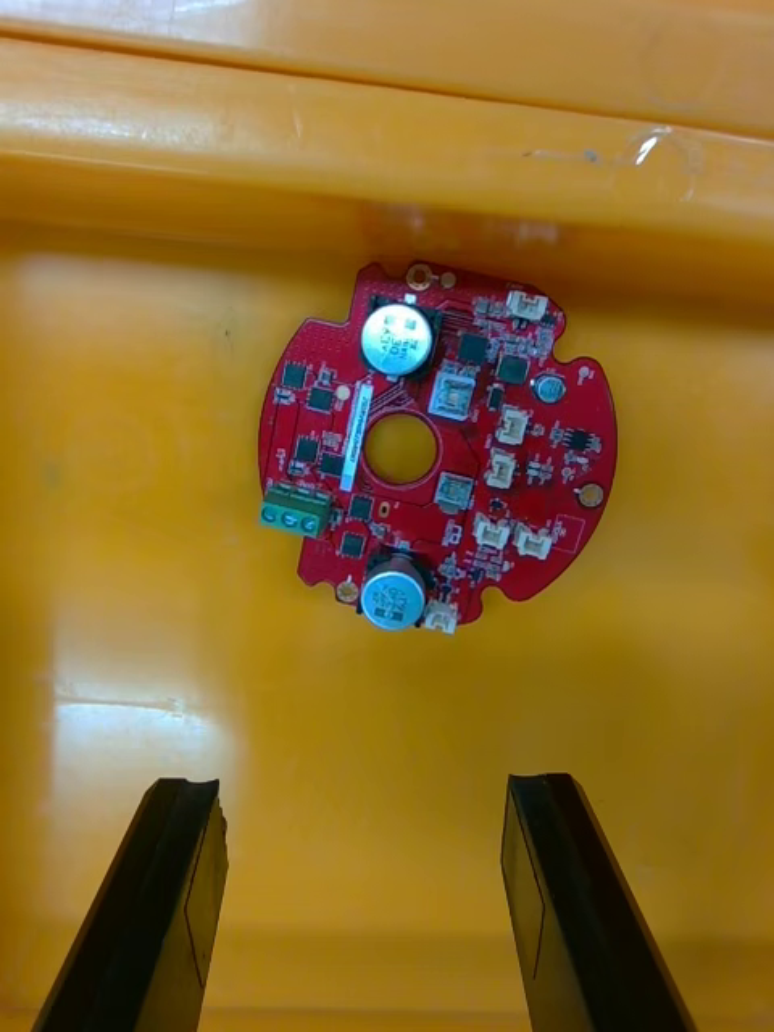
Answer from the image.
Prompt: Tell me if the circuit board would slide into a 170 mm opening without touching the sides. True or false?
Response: true

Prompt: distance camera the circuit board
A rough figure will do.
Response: 162 mm

